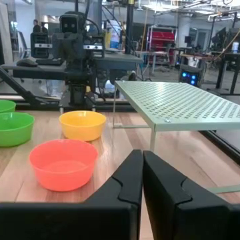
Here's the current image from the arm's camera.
**Question:** So how far away from us is the red bowl at (x=64, y=163) in this picture?
**Answer:** 0.433 metres, roughly.

**Question:** Hey, how wide's the red bowl at (x=64, y=163)?
**Answer:** I'd estimate 0.110 metres.

